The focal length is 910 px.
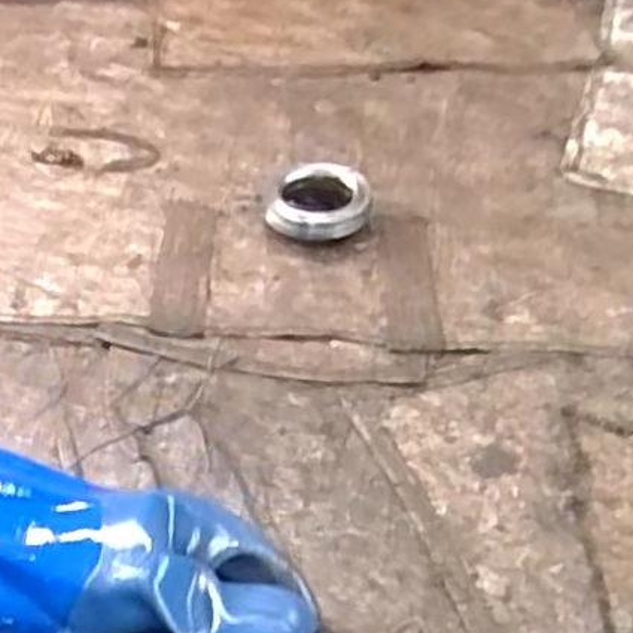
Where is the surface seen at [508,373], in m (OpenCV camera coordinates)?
(0.229, 0.071, 1.123)

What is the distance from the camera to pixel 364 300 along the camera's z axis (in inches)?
47.77

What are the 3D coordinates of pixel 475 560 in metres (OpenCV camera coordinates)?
(0.159, 0.248, 0.916)

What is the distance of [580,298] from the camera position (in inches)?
48.65

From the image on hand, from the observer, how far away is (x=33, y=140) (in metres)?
1.478

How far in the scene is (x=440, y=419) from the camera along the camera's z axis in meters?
1.064

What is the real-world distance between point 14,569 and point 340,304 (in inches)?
35.72

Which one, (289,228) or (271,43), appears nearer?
(289,228)

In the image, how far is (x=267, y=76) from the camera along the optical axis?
1645 millimetres

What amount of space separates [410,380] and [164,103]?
73.8 centimetres

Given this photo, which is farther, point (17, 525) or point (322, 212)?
point (322, 212)

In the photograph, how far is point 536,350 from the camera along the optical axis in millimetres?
1154

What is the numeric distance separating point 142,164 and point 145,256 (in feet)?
0.758

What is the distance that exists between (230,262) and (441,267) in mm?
285

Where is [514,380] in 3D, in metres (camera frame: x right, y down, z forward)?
(0.234, 0.080, 1.114)

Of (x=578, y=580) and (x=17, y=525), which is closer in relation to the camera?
(x=17, y=525)

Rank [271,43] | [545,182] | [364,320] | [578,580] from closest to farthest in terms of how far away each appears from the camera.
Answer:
[578,580]
[364,320]
[545,182]
[271,43]

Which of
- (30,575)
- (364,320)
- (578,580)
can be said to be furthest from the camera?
(364,320)

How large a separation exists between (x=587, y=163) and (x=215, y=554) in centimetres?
125.3

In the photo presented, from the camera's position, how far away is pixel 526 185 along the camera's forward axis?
55.68 inches

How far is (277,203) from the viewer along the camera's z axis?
51.76 inches

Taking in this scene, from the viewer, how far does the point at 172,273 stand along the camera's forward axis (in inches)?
47.96

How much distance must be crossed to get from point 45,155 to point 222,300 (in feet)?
1.475
